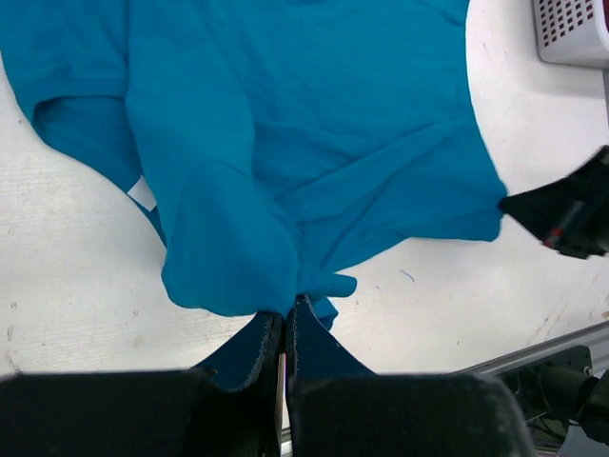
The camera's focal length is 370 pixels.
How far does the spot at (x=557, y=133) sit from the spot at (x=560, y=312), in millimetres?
273
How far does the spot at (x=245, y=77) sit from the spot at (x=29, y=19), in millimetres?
187
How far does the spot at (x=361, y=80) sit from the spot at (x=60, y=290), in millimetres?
374
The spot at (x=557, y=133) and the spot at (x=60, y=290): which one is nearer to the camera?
spot at (x=60, y=290)
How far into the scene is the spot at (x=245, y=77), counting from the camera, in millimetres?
380
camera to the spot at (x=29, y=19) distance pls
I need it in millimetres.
314
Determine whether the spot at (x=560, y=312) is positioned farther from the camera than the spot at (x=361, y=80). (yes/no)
Yes.
